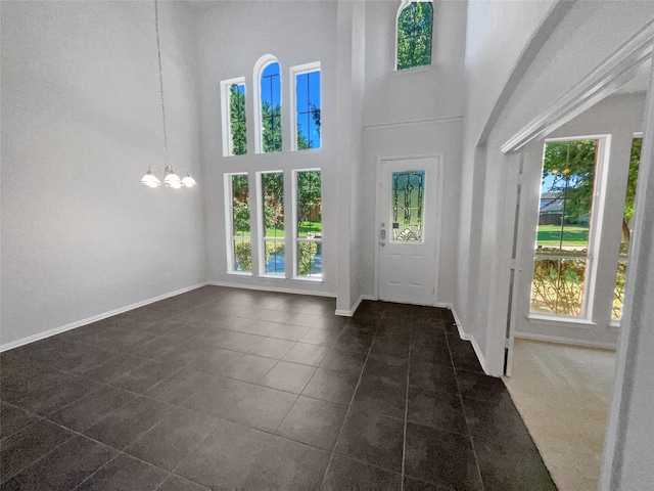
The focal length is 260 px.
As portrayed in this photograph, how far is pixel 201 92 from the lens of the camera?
525 centimetres

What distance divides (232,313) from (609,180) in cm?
508

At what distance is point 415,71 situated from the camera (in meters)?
4.02

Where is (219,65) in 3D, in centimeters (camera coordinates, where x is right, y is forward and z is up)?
(-215, 511, 358)

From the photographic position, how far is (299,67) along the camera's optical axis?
4691 millimetres

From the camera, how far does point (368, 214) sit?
4.44 metres

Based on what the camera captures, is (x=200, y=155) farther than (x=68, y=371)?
Yes

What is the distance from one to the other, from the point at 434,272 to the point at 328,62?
4006 mm

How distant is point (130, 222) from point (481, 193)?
503cm

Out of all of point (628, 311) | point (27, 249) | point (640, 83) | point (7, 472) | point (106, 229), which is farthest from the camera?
point (106, 229)

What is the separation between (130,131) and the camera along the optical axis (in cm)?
400

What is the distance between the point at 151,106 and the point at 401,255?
4.90 m

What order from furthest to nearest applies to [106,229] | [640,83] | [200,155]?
[200,155] > [106,229] > [640,83]

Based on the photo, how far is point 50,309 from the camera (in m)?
3.18

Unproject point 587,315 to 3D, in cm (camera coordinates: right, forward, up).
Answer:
(314, 309, -85)

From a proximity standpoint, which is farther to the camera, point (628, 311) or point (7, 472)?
point (7, 472)

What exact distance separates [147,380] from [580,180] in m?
5.18

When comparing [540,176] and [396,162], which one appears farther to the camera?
[396,162]

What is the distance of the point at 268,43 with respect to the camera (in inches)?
187

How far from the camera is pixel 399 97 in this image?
4121mm

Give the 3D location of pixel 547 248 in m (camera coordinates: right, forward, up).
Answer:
(2.85, 3.31, -0.03)

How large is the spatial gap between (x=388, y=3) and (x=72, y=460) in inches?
248

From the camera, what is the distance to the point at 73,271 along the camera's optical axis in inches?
133
